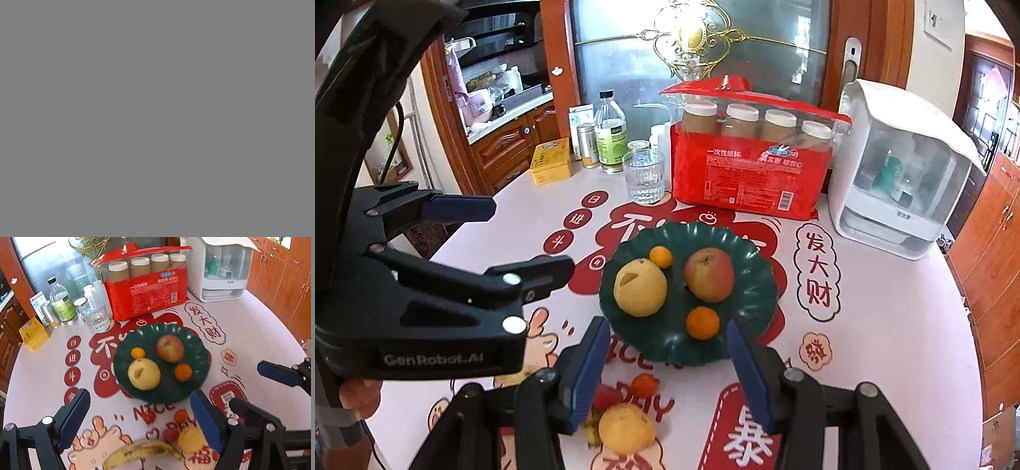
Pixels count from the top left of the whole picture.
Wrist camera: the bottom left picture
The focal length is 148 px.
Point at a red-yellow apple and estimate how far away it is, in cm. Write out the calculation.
Position in the image: (170, 348)
Endpoints: (156, 345), (184, 352)
Span in the image = sqrt((184 - 156)^2 + (352 - 345)^2) = 29 px
Actual span: about 6.8 cm
Depth = focal length * actual span / span in the image = 148 * 6.8 / 29 = 34.7 cm
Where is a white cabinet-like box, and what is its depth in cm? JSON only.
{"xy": [221, 266], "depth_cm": 40.1}
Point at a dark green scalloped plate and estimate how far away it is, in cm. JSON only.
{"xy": [163, 392], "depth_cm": 31.5}
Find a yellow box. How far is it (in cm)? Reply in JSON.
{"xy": [34, 335], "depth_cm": 45.4}
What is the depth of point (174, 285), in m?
0.44
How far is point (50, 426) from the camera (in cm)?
6.5
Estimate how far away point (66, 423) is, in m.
0.07
